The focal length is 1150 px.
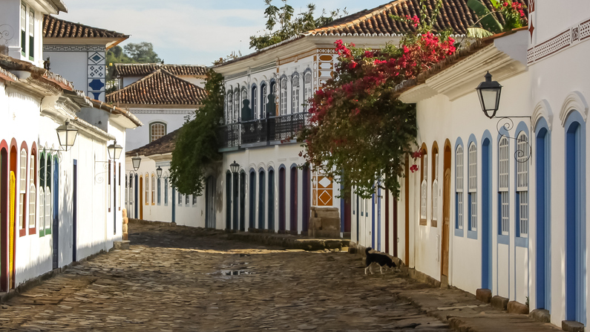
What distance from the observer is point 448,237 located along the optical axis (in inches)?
753

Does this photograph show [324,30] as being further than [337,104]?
Yes

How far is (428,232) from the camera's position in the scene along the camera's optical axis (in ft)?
68.2

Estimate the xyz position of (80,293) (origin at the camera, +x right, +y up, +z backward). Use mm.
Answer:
(-3517, -2097, -18716)

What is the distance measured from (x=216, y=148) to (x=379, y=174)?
2400 cm

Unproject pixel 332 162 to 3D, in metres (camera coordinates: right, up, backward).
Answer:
(0.81, 0.08, -25.14)

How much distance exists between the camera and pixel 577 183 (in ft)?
41.0

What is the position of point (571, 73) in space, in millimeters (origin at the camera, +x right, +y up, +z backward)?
(2922, 975, -12315)

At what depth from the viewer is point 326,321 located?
589 inches

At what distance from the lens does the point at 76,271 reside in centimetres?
2353

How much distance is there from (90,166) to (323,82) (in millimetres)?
10050

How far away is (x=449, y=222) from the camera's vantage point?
62.6ft

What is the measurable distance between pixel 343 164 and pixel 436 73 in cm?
625

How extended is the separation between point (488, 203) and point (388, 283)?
451 cm

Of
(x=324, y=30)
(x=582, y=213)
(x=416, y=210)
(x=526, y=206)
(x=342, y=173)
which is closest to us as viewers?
(x=582, y=213)

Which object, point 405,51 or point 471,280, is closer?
point 471,280

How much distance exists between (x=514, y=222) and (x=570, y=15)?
3531 mm

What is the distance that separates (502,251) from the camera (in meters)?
15.7

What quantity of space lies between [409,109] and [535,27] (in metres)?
9.15

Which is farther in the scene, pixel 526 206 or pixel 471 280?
pixel 471 280

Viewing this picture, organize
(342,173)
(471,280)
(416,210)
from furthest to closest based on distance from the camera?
(342,173) > (416,210) > (471,280)

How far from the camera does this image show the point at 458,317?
1373 cm

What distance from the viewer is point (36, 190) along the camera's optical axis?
20.0m
